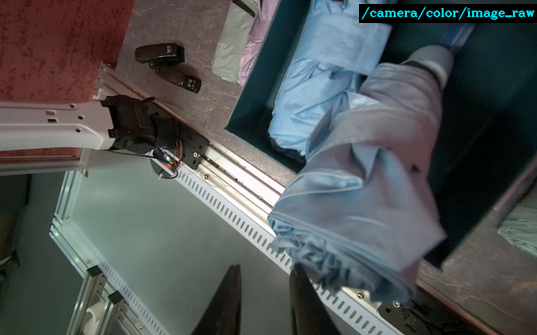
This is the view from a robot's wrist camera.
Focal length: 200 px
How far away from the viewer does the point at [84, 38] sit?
47.9 cm from the camera.
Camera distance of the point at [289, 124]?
Estimated at 16.4 cm.
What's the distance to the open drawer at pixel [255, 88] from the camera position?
It's 18.4 cm away.
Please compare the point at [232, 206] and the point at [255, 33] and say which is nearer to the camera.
It looks like the point at [255, 33] is nearer.
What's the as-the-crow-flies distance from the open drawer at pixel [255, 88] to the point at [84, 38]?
The distance is about 58.6 cm.
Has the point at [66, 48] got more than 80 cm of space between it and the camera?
nope
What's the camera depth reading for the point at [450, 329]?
28.4 cm.
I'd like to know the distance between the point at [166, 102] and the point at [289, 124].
roughly 41.0 cm
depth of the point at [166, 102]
I'd estimate 46.2 cm.
